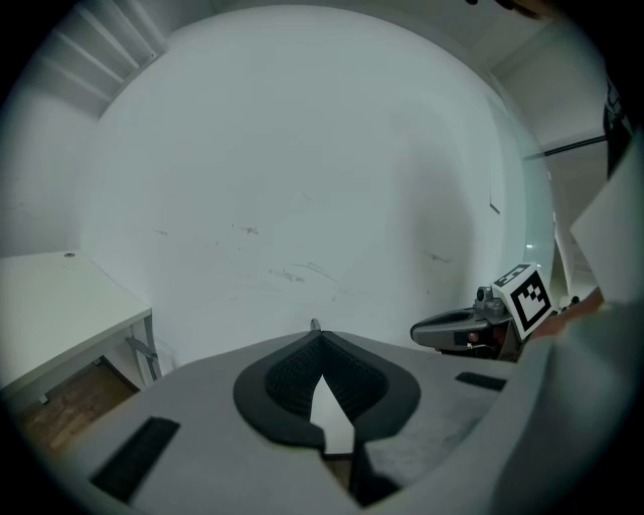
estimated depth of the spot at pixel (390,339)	15.0 inches
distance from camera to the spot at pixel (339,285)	14.1 inches
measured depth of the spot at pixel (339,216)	13.6 inches
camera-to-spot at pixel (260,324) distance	13.9 inches
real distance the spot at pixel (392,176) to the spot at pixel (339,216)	7.2 inches
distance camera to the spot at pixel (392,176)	13.6 inches
